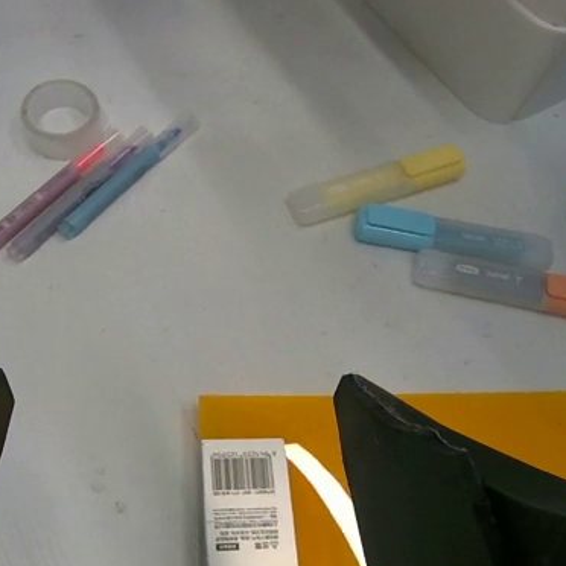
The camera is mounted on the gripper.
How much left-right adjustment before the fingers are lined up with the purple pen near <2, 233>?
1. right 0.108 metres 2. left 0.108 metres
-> 2.
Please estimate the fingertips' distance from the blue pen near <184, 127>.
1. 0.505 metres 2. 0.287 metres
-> 2.
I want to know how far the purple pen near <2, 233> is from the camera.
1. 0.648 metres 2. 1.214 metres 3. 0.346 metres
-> 3.
